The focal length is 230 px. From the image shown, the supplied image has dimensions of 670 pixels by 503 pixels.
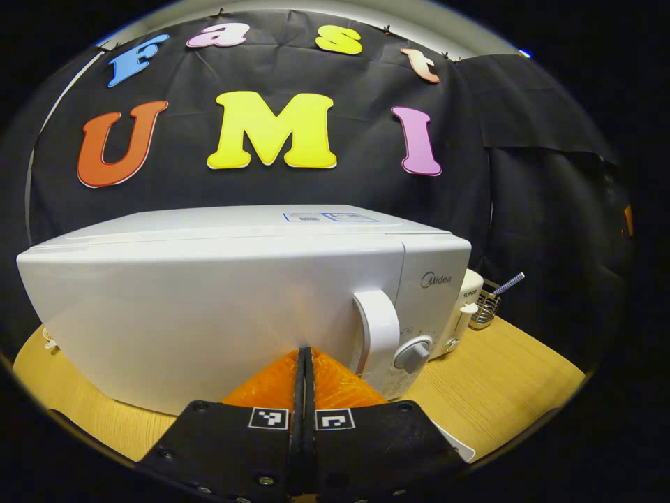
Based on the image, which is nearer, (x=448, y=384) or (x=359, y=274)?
(x=359, y=274)

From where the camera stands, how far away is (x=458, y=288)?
159 mm

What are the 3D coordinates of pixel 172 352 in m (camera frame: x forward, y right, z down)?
(0.097, -0.099, 0.072)

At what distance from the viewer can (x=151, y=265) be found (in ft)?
0.272

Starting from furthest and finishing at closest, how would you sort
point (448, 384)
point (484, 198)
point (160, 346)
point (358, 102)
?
point (484, 198)
point (358, 102)
point (448, 384)
point (160, 346)

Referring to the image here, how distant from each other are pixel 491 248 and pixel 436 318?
80.5 centimetres

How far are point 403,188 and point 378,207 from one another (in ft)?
0.369

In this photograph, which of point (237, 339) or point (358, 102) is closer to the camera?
point (237, 339)

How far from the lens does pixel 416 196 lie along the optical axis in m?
0.650

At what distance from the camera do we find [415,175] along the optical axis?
0.634 metres

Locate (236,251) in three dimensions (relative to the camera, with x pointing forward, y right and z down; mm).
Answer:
(99, -47, 0)

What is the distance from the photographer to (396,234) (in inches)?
5.72

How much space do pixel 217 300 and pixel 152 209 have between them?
49.2 centimetres

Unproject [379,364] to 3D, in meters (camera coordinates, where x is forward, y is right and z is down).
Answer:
(0.116, 0.028, 0.076)

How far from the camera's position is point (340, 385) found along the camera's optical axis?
9.0 cm

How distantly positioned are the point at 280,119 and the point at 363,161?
25.8cm

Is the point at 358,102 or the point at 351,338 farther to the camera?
the point at 358,102

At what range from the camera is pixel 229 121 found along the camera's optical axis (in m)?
0.426

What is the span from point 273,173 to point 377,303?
486mm

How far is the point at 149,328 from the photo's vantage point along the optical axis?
8.9 centimetres

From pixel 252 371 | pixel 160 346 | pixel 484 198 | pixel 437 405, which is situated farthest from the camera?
pixel 484 198

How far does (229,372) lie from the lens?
11.4 centimetres

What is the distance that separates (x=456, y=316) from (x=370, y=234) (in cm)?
22.2
